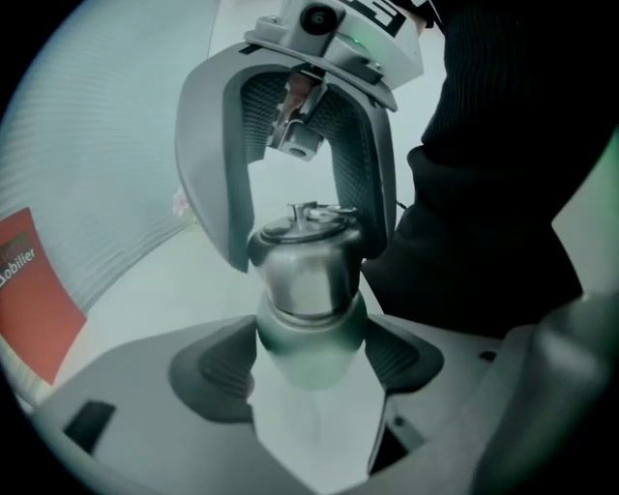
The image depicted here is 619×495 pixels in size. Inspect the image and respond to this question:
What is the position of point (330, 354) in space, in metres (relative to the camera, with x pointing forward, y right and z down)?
(0.075, 0.012, 0.065)

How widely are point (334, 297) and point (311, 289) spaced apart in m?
0.012

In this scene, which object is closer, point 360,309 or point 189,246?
point 360,309

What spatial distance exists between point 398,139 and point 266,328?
49.87 inches

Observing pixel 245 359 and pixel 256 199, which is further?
pixel 256 199

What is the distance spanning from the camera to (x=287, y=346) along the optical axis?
0.240ft

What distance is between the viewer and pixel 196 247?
39.3 centimetres

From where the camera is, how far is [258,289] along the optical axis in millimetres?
246

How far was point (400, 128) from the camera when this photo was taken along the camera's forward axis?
769 mm

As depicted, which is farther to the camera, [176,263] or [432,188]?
[176,263]

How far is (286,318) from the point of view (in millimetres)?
72

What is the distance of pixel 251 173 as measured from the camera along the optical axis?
0.776 meters

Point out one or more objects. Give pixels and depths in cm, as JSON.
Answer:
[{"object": "cup", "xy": [309, 347], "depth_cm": 7.2}]

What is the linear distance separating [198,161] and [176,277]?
34.4cm

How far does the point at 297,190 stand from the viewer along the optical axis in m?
0.832

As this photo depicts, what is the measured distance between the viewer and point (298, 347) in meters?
0.072

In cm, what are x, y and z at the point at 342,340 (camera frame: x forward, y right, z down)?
(7.4, 1.8, 5.5)

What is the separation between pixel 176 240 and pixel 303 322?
2.155 feet
